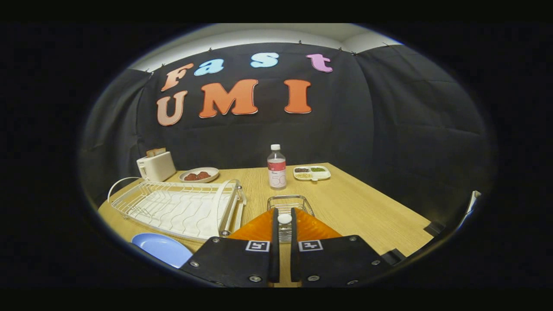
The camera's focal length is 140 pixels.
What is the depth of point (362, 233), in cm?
23.4
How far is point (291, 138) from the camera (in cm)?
77.2
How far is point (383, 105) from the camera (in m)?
0.655
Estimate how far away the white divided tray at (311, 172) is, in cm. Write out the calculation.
Real span ≈ 16.1 cm
Edges: (293, 173), (330, 173)
Apparent span = 330 - 293 = 37 px
Distance = focal length · real span / apparent span = 140 · 16.1 / 37 = 60.9 cm
